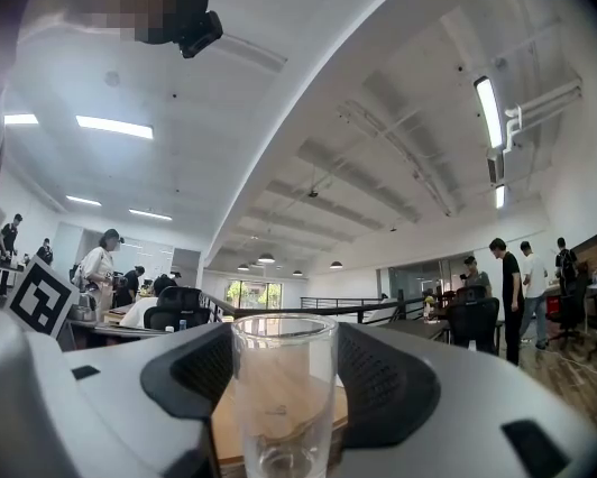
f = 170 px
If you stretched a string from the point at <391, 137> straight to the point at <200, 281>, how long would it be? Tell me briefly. approx 5.96 m
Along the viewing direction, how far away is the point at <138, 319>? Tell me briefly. 0.84 m, roughly.
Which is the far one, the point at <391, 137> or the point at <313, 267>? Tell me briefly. Farther: the point at <313, 267>
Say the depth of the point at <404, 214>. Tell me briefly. Somewhere near 4.71 m.
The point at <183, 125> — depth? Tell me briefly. 2.21 m.
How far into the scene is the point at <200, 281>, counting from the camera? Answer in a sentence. I'd say 4.84 m.
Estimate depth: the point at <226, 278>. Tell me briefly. About 6.18 m from the camera.
